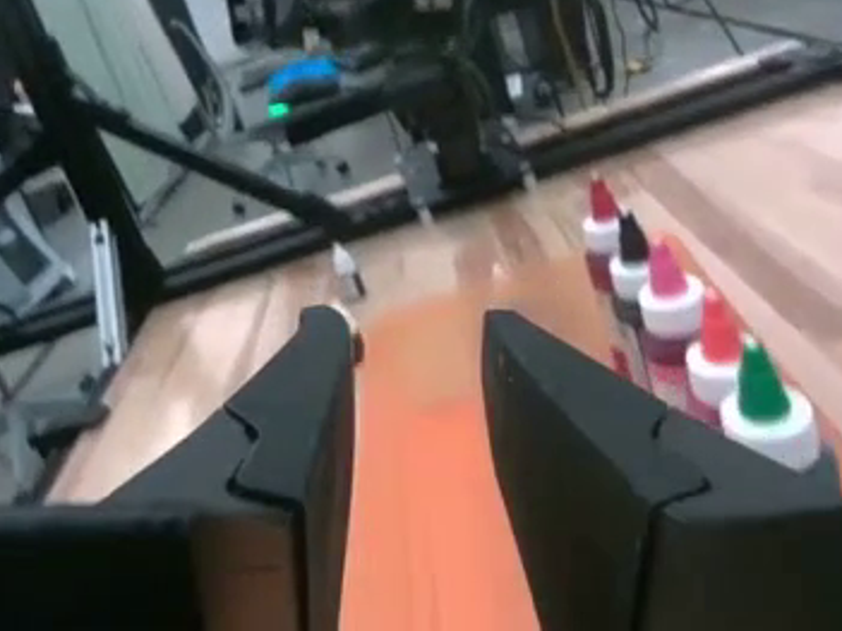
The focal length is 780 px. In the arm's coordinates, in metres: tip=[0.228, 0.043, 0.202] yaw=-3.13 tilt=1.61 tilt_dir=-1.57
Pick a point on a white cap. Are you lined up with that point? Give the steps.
White cap: pixel (797, 437)
Where the gripper would land if it went straight down: below the picture
Gap right in the picture ≈ 0.094 m
Gap up in the picture ≈ 0.103 m
Picture right, in the arm's axes = (cos(yaw), sin(yaw)) = (cos(-3.13), sin(-3.13)) = (-1.000, -0.012)
Picture up, in the arm's axes = (-sin(yaw), cos(yaw)) = (0.012, -1.000)
Move = gap right × picture right + gap up × picture up = 0.094 × (-1.000, -0.012) + 0.103 × (0.012, -1.000) = (-0.093, -0.104) m
Goal = tip + move = (0.228, 0.043) + (-0.093, -0.104) = (0.135, -0.061) m
Length of the move = √((-0.093)² + (-0.104)²) = 0.140 m
Lined up (within 0.02 m)? 0.140 ≥ 0.02, so no
